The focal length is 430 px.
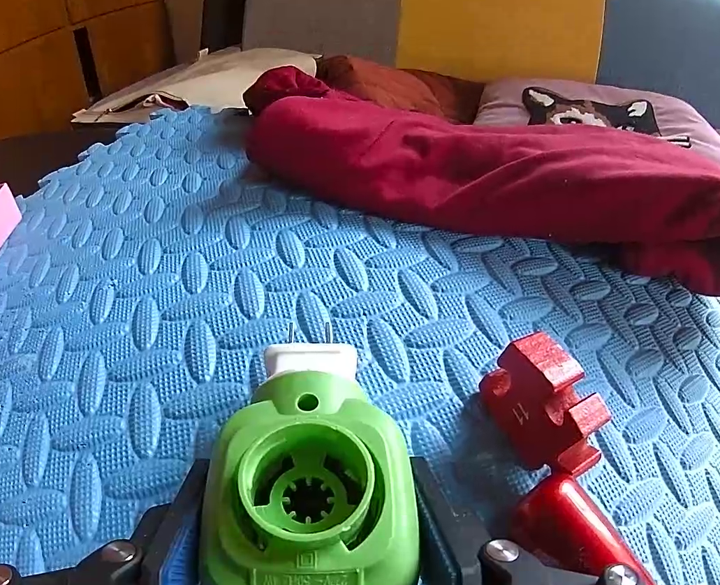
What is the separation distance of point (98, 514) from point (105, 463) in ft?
0.06

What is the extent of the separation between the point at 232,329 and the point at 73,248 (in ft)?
0.41

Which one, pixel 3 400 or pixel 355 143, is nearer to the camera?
pixel 3 400

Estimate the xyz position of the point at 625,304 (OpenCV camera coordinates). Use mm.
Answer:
(137, 1, 190)

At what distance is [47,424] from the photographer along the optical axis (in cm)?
12.2

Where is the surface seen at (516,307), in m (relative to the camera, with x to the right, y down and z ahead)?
(0.069, 0.005, 0.180)

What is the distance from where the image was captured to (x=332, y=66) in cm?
47.6

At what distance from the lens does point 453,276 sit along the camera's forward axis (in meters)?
0.19

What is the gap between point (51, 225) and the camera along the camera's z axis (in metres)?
0.22

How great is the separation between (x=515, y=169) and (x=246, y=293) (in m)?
0.15

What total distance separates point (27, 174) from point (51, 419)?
334 mm

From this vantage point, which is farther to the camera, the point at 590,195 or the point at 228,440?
the point at 590,195

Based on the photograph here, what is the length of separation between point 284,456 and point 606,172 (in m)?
0.19

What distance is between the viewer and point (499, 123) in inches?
22.04

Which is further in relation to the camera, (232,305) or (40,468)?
(232,305)

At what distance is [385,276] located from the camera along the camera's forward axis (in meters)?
0.19

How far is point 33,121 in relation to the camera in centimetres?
82.9

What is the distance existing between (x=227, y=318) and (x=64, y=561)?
0.362 feet

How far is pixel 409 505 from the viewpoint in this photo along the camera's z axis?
0.273ft

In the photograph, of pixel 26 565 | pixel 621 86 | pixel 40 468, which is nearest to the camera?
pixel 26 565

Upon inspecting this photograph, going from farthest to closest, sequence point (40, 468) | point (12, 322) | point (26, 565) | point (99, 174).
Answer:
point (99, 174), point (12, 322), point (40, 468), point (26, 565)

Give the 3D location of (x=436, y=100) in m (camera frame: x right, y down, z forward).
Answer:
(0.116, -0.284, 0.579)

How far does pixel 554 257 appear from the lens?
214 mm
